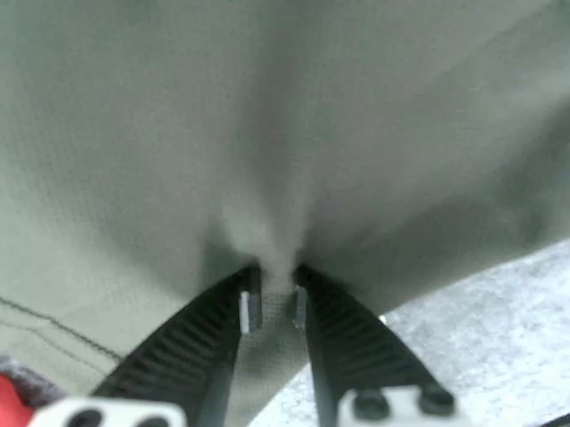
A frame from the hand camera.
Q: What's the z-distance of the olive shirt @ 267,133 from the camera? Roughly is fine.
A: 9 cm
Q: Check whether pixel 401,314 lies at a greater depth than pixel 73,151.
A: yes
Q: Pixel 315,264 is further than pixel 141,60 by how much? Roughly is fine.
A: 4 cm
Q: Work out how far the olive shirt @ 267,133 is from pixel 86,334. Roughly is fine.
A: 8 cm
Q: How far is pixel 153,159 located from pixel 41,211? Roughly is fine.
A: 3 cm
